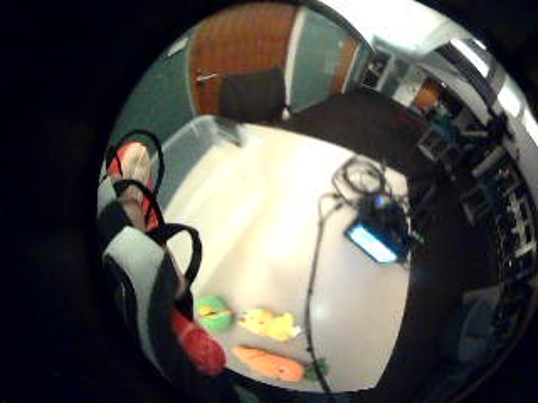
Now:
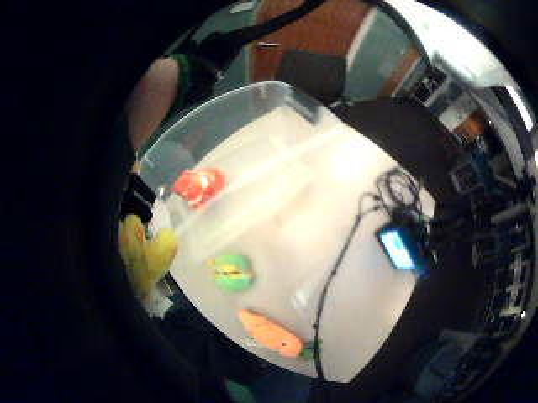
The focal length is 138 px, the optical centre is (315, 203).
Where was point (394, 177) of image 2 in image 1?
[351, 168]
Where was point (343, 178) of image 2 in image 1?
[295, 187]
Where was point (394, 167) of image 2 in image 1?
[349, 157]
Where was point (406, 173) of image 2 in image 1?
[364, 160]
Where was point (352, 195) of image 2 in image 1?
[307, 202]
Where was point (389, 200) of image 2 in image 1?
[350, 194]
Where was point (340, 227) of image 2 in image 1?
[303, 240]
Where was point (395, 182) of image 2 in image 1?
[354, 172]
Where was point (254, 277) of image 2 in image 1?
[234, 313]
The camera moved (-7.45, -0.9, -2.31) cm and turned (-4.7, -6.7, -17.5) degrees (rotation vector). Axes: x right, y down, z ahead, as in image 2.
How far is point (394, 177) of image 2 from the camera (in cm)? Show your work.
Match in image 1: (351, 168)
Lens distortion: too large to triangulate
Depth ≈ 40.7 cm
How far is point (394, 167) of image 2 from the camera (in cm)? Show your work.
Match in image 1: (349, 157)
Lens distortion: too large to triangulate
Depth ≈ 41.5 cm
